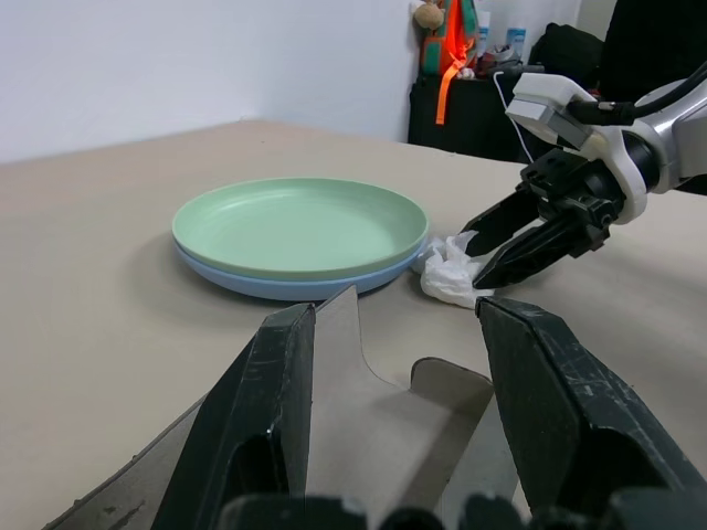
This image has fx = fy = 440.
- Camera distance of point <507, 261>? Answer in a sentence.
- Looking through the camera, point <507, 261> is about 11.5 inches away.
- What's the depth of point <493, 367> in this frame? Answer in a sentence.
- The range from the camera to point <493, 367> is 3.8 inches.
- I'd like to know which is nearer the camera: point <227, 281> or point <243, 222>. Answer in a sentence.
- In the comparison between point <227, 281> and point <243, 222>, the closer to the camera is point <227, 281>.
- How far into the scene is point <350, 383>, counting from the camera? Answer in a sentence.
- The camera is separated from point <350, 383> by 9.0 inches.
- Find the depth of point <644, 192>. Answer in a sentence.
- Along the camera's viewing axis, point <644, 192> is 10.7 inches out.
